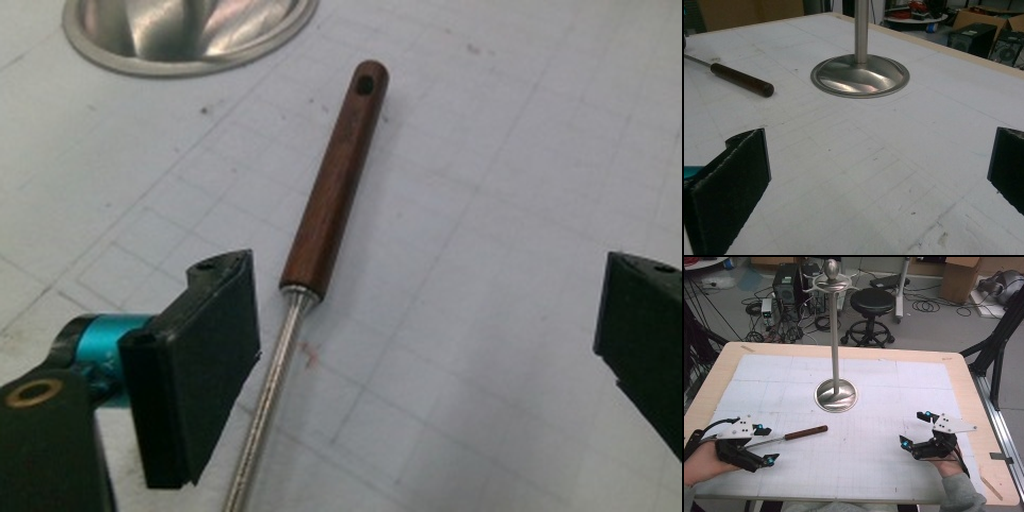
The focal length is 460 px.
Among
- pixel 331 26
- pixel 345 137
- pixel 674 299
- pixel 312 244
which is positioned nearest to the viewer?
pixel 674 299

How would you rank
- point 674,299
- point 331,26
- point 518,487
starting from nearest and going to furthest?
point 674,299 < point 518,487 < point 331,26

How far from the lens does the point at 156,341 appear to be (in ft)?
0.224

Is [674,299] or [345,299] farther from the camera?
[345,299]

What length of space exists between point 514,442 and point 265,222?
0.410ft

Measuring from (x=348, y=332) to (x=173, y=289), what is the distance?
69 millimetres

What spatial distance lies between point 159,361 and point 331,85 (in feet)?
0.655

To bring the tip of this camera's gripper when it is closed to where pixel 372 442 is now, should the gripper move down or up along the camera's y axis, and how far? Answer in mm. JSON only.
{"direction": "down", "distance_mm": 52}

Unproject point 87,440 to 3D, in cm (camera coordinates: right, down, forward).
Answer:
(-2.9, 2.1, 5.5)

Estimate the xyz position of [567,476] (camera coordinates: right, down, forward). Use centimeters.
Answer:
(7.1, 6.9, 13.7)

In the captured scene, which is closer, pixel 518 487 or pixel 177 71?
pixel 518 487

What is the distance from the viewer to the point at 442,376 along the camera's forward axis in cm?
15.7

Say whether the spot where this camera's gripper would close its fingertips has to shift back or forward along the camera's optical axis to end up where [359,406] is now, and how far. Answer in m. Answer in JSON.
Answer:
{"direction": "forward", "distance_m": 0.042}

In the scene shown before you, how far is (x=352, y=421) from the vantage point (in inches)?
5.97

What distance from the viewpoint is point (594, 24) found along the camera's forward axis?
254mm

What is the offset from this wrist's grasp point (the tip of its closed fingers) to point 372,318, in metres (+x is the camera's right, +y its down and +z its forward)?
(-0.008, 0.016, 0.058)

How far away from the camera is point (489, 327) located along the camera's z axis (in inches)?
6.48

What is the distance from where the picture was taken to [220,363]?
0.270 feet

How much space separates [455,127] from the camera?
21.8cm

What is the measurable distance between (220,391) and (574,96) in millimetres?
224

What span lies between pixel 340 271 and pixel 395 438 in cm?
6.5

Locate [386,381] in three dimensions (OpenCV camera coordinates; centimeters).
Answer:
(1.6, 4.3, 15.8)

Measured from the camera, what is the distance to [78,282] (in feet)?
0.613

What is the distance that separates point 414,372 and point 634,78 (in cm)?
19.9

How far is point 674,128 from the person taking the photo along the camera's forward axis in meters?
0.209

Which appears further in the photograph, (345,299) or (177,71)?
(177,71)

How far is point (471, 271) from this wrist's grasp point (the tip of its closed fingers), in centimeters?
7.2
